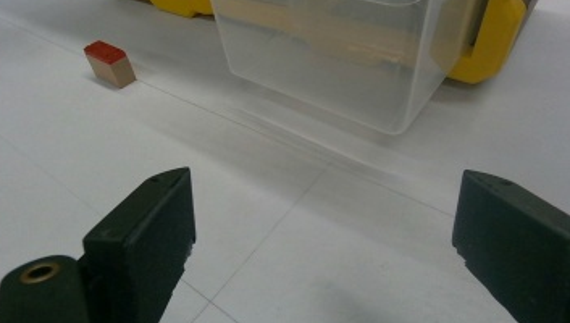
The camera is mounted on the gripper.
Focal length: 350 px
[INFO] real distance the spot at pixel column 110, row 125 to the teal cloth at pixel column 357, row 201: not in the image
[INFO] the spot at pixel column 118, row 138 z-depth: 228 millimeters
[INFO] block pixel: column 110, row 62
